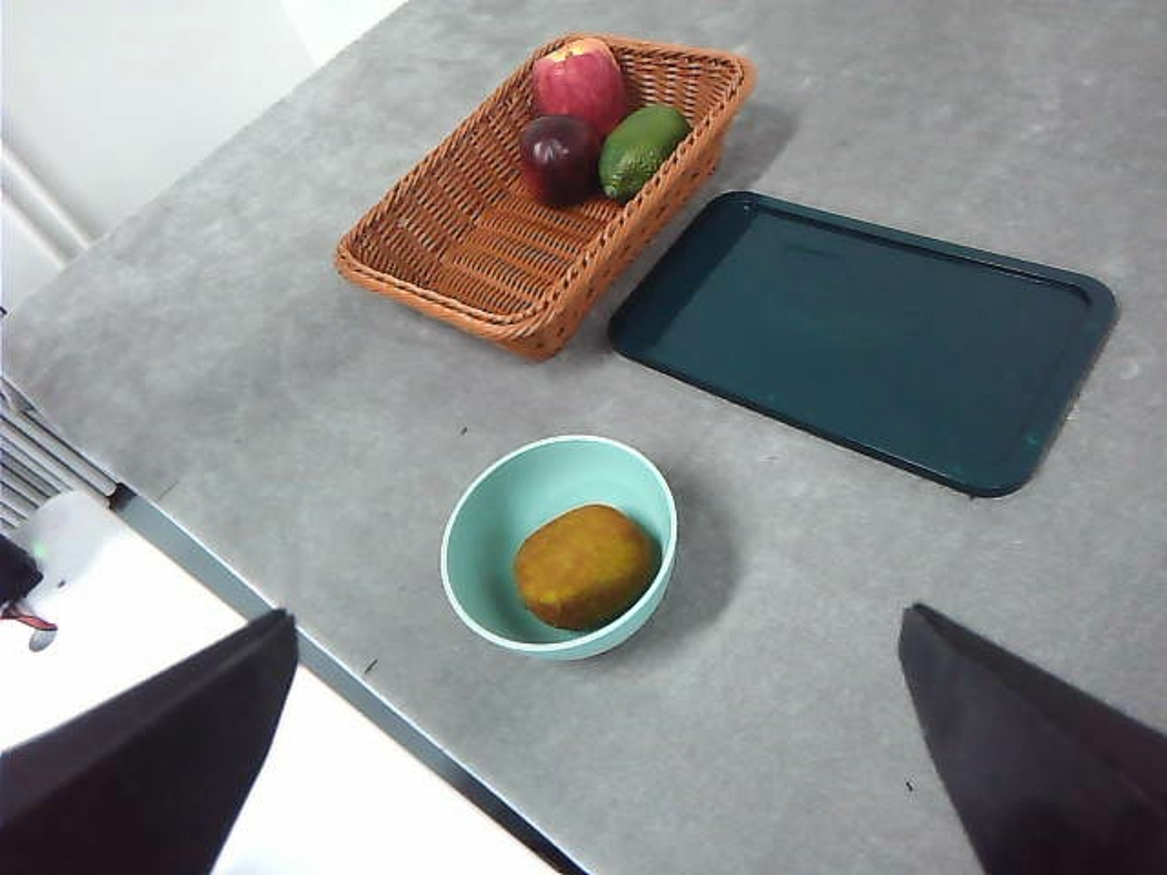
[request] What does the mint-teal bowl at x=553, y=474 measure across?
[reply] 117 mm.
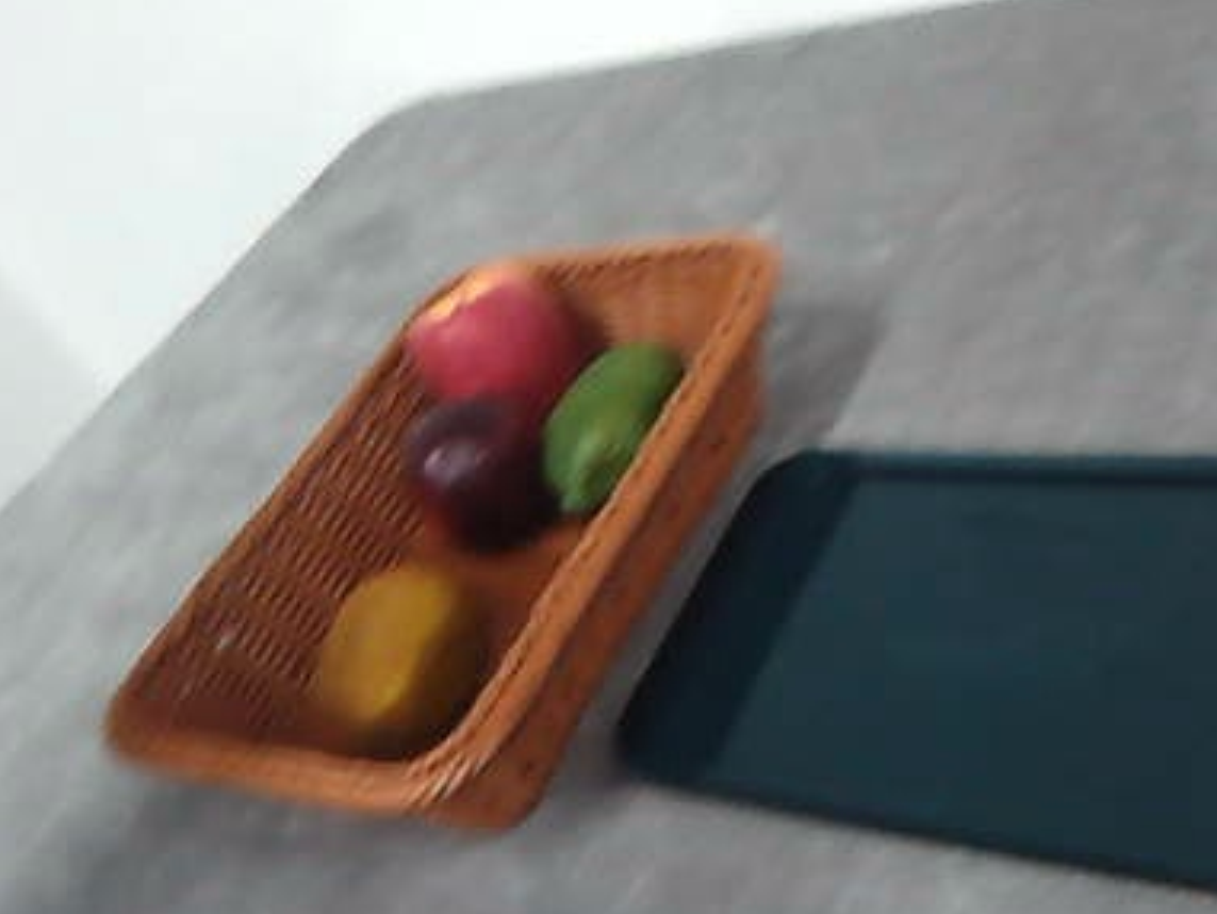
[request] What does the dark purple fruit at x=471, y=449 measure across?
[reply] 50 mm.
